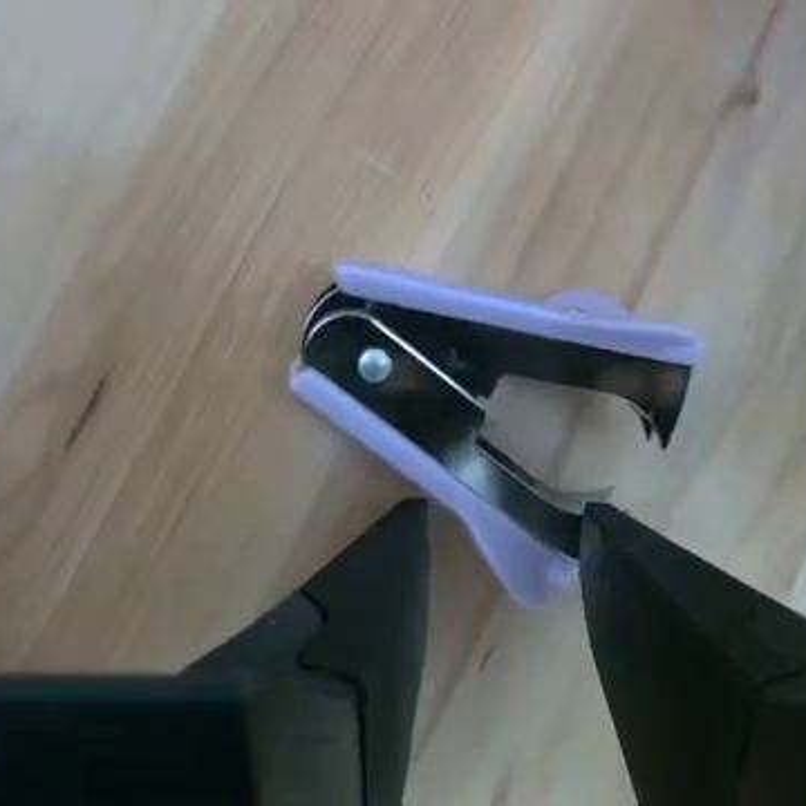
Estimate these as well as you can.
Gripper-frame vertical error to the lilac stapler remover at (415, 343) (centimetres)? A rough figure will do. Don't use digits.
Three centimetres up.
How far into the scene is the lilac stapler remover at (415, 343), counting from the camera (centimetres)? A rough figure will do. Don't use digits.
Eleven centimetres.
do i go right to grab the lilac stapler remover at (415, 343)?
Nope.
